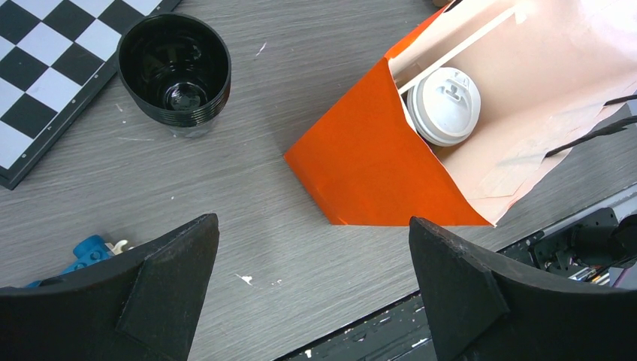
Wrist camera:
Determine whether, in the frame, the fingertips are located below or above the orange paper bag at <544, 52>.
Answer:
The fingertips appear below the orange paper bag at <544, 52> in the frame.
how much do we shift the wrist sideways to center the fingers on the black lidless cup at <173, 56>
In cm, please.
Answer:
Maybe 14.0 cm to the left.
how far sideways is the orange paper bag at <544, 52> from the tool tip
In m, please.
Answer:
It comes to 0.209 m to the right.
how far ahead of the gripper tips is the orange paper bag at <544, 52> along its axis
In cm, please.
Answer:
I'd say 19.7 cm.
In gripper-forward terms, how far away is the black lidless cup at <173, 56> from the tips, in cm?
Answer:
Looks like 21.7 cm.
